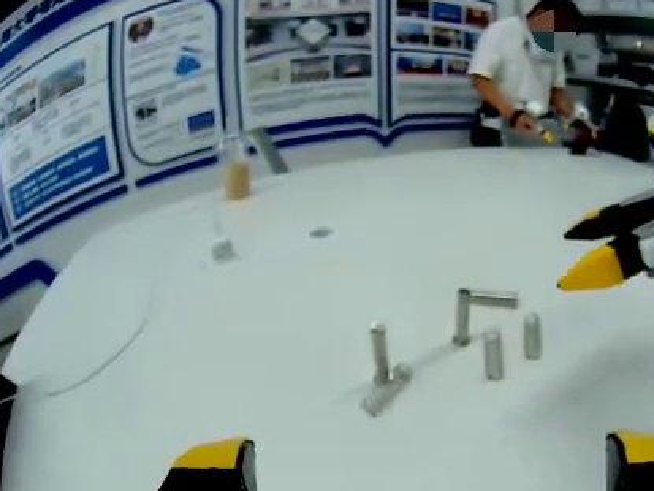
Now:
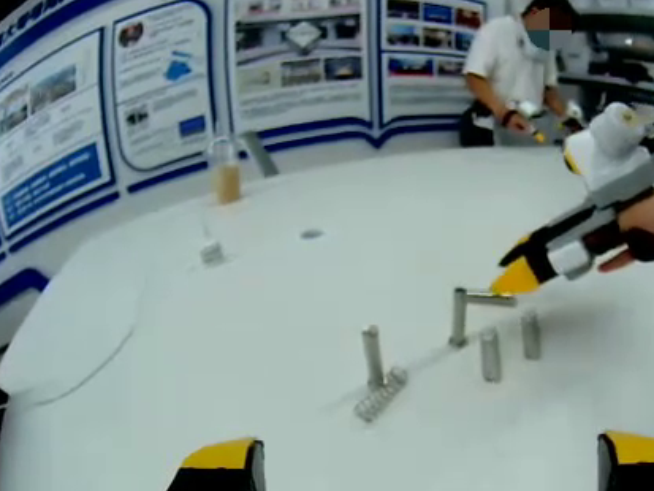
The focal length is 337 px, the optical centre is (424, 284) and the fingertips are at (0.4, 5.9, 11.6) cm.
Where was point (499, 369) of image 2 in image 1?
[501, 368]
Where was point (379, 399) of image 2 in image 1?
[384, 395]
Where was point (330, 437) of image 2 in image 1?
[334, 431]
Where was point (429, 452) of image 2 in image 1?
[432, 445]
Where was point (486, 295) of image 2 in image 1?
[491, 296]
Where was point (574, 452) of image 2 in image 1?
[574, 451]
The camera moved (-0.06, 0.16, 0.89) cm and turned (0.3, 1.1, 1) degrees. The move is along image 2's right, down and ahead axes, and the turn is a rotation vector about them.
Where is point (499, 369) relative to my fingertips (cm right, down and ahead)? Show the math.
Same point in image 1: (501, 368)
Lens distortion: small
Corrected for the turn = (501, 368) rotated by (-0.3, -1.1, -1) degrees = (496, 368)
Parallax in x = 496 − 499 = -3 px, too small to triangulate
Estimated depth ≈ 27.4 cm
Right of the camera ≈ 6.4 cm
Down from the camera ≈ 7.3 cm
From the fingertips = (right, down, depth) − fingertips = (6.4, 7.3, 27.4) − (0.4, 5.9, 11.6) = (6.0, 1.4, 15.8) cm
Between the fingers? no
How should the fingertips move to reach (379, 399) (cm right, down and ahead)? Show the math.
Same point in image 1: (384, 395)
Lens distortion: small
Corrected for the turn = (384, 395) rotated by (-0.3, -1.1, -1) degrees = (379, 398)
Parallax in y = 398 − 399 = -1 px, too small to triangulate
Estimated depth ≈ 25.0 cm
Right of the camera ≈ -3.5 cm
Down from the camera ≈ 9.0 cm
From the fingertips = (right, down, depth) − fingertips = (-3.5, 9.0, 25.0) − (0.4, 5.9, 11.6) = (-3.9, 3.1, 13.4) cm
Between the fingers? no
